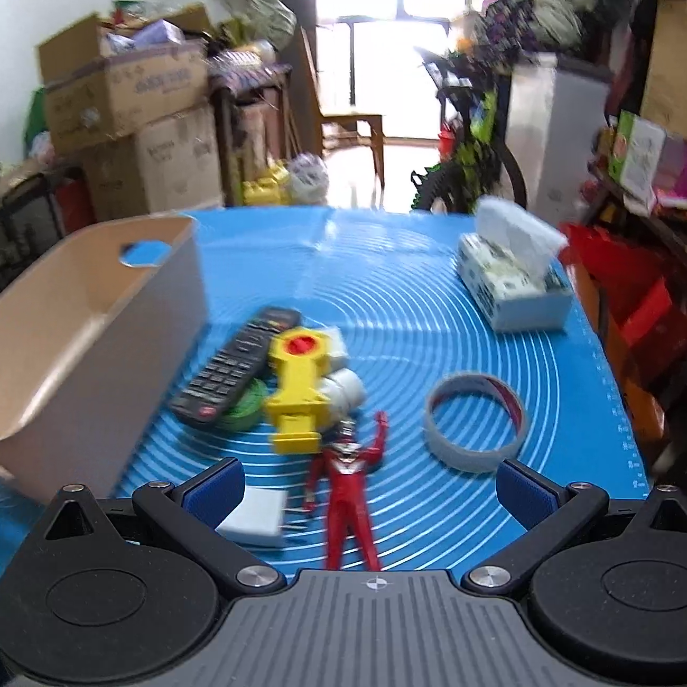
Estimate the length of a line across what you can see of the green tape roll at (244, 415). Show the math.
Real size ≈ 4.7 cm
Edges: (230, 432), (267, 387)
Apparent size = sqrt((267 - 230)^2 + (432 - 387)^2) = 58 px
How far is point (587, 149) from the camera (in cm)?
111.7
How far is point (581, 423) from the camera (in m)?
0.308
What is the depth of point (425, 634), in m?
0.045
